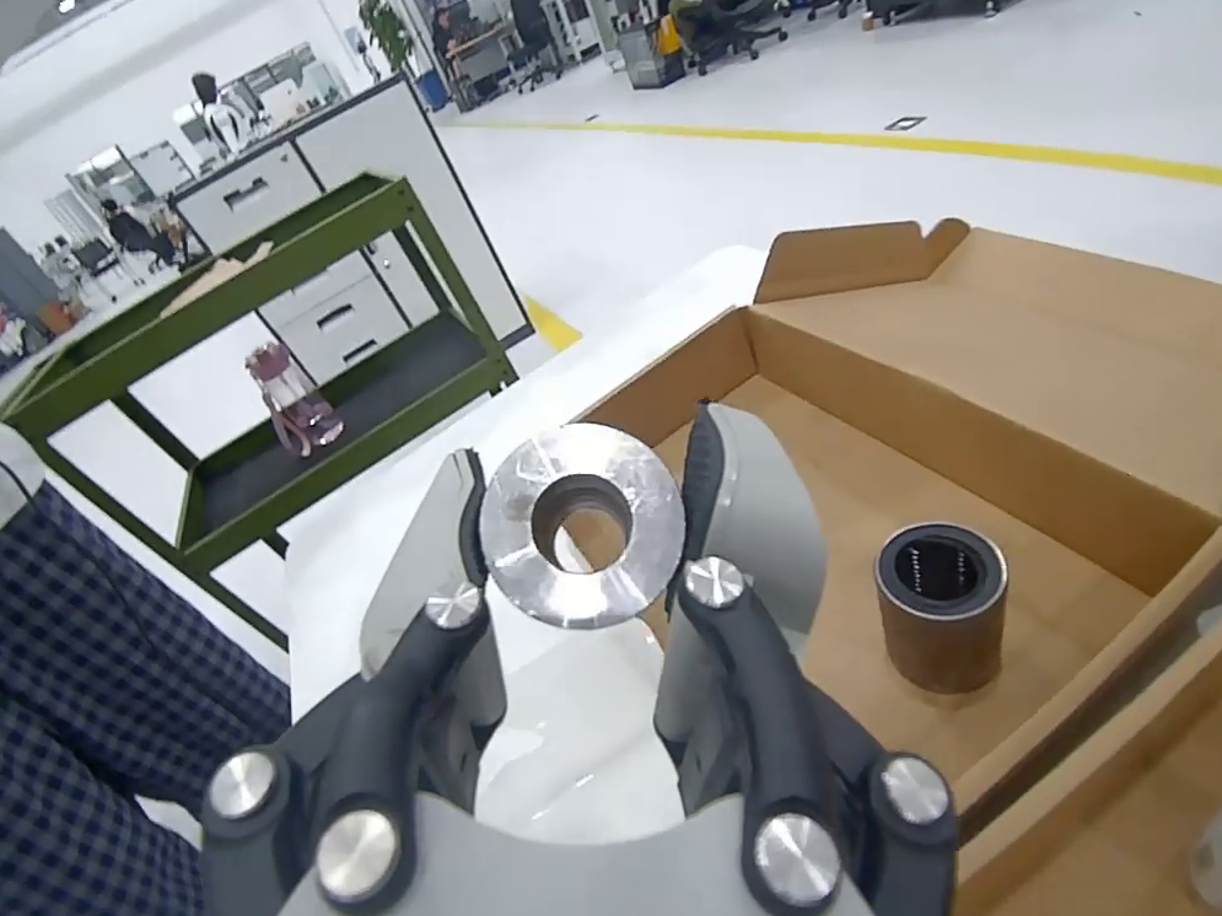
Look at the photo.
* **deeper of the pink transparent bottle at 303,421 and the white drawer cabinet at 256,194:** white drawer cabinet
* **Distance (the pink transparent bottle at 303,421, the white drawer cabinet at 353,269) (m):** 0.88
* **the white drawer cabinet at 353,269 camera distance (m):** 1.84
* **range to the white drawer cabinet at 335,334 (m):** 1.90
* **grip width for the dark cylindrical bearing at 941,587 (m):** 0.05
